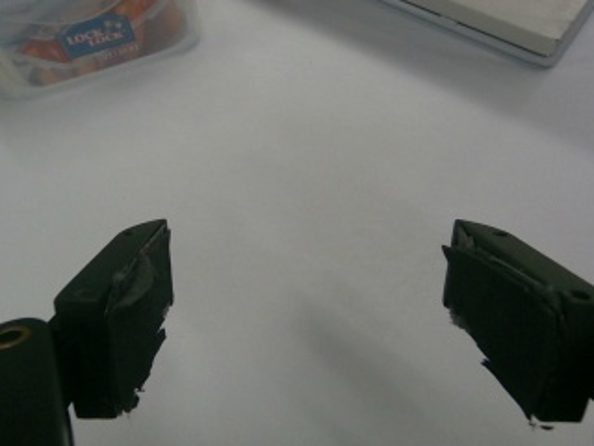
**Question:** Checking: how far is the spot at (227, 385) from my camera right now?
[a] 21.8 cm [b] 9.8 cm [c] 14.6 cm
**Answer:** [c]

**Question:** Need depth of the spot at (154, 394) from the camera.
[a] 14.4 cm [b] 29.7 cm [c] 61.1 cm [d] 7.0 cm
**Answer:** [a]

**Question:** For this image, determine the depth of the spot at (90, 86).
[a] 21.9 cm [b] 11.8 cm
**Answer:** [a]

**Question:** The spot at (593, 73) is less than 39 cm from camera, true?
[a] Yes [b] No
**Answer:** [a]

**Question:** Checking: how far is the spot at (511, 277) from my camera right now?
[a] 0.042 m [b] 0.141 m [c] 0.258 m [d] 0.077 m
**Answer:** [d]

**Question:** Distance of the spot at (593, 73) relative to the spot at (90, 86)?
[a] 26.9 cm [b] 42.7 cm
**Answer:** [a]

